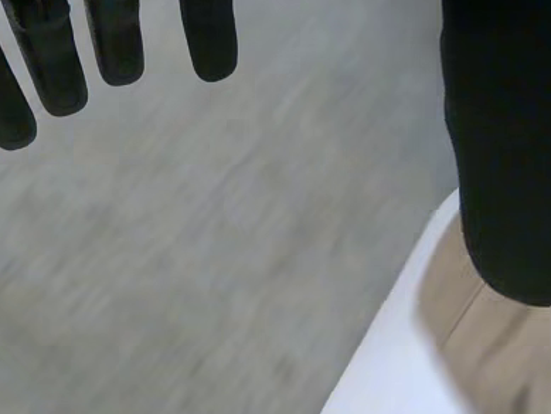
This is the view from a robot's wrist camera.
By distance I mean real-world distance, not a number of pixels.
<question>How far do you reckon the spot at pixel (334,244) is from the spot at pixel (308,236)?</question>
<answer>4.6cm</answer>
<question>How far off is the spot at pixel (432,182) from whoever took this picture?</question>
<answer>99.5cm</answer>
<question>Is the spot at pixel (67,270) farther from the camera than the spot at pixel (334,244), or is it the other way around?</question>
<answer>The spot at pixel (334,244)</answer>
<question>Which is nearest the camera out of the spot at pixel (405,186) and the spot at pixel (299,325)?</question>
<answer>The spot at pixel (299,325)</answer>
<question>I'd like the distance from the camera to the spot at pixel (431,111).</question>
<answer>106.4cm</answer>
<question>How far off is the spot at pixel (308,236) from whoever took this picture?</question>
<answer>83.9cm</answer>
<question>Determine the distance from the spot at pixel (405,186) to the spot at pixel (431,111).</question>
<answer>18.4cm</answer>
